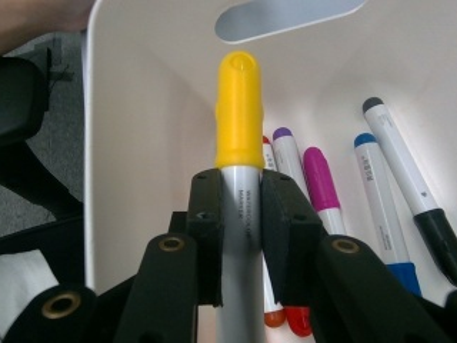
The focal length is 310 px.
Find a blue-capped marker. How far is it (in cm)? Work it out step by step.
Position in the image: (393, 250)
Edge pixels: (373, 219), (396, 213)
Size in the image = √((396 - 373)² + (219 - 213)²) = 24 px
Real size ≈ 1.4 cm
Distance from the camera = focal length · real size / size in the image = 310 · 1.4 / 24 = 18.1 cm
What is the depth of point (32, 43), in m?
1.283
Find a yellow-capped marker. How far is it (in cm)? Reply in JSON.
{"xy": [237, 103], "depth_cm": 11.8}
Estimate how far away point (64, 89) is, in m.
1.186
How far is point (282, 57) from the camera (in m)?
0.193
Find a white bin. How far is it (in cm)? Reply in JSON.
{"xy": [417, 53], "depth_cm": 18.9}
